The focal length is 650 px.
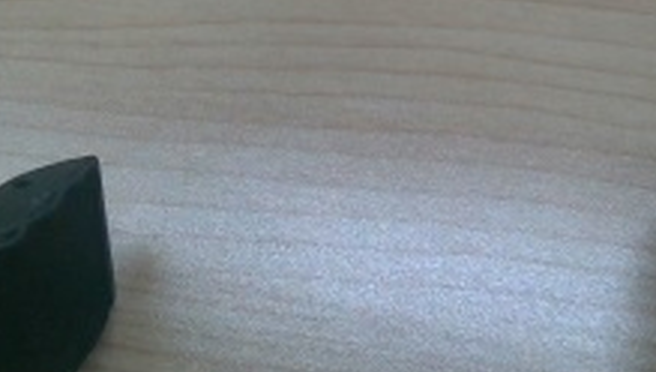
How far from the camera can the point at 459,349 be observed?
0.100 m

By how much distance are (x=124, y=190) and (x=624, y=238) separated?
8.4 cm

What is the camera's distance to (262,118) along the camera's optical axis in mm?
116

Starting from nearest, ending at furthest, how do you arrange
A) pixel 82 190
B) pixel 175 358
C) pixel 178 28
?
pixel 82 190 < pixel 175 358 < pixel 178 28

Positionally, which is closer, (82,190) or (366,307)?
(82,190)

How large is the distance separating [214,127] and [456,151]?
43mm

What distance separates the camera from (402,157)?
112 millimetres

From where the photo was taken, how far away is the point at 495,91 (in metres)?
0.117

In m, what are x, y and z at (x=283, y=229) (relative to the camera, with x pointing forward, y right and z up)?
(0.108, -0.007, -0.007)

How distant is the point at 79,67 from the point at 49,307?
0.196ft

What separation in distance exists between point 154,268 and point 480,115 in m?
0.061

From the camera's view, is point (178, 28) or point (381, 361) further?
point (178, 28)

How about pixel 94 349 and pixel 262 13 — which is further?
pixel 262 13

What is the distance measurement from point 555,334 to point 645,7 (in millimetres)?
68

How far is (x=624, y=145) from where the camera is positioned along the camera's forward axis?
112 millimetres

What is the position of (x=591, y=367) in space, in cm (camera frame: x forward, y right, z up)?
(9.8, 4.0, -2.7)

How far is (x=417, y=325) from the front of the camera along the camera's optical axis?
102 millimetres

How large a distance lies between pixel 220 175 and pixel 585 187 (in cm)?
6.2

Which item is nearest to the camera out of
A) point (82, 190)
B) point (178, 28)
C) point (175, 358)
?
point (82, 190)

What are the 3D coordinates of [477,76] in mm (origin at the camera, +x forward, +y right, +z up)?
(118, 28, 20)

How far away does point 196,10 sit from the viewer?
125mm

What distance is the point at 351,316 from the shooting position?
102 millimetres

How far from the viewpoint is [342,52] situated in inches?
4.76
